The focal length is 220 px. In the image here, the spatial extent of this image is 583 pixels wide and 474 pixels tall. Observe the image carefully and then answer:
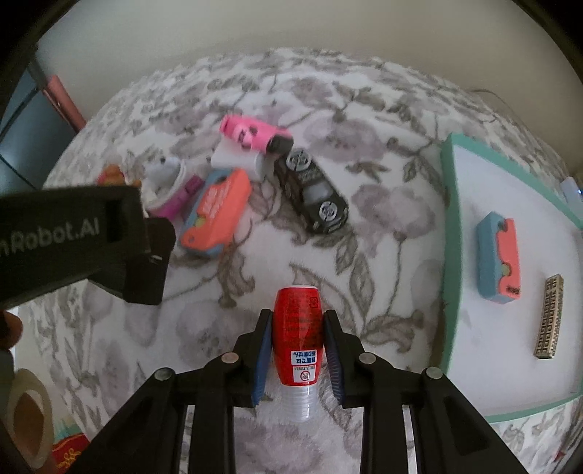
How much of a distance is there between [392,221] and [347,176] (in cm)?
5.2

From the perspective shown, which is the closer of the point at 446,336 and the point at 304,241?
the point at 446,336

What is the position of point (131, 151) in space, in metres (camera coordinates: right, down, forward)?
(-0.225, -0.145, 0.221)

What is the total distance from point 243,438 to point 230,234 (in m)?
0.14

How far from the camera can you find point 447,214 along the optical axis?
0.14 m

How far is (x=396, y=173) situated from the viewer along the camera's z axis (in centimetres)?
16.8

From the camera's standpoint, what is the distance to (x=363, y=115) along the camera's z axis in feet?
0.65

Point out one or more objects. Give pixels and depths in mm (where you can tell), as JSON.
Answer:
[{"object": "black toy car", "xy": [313, 193], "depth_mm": 143}, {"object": "teal-rimmed white tray", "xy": [447, 218], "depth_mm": 143}, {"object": "brass patterned bar", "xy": [550, 317]}, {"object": "tape roll", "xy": [25, 419]}, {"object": "small red-labelled bottle", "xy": [297, 327], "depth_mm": 104}]

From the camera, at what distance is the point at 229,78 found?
0.868 feet

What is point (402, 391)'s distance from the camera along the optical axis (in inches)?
2.38

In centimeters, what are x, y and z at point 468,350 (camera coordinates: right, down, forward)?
(12.2, 6.6, 11.3)

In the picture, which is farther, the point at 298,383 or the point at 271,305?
the point at 271,305

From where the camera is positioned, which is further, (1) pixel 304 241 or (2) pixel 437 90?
(2) pixel 437 90

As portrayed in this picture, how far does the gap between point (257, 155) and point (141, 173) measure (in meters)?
0.16

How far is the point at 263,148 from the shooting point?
0.15 meters

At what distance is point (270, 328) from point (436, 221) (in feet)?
0.47

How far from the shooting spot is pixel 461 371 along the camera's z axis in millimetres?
109

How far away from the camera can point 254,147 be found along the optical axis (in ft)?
0.49
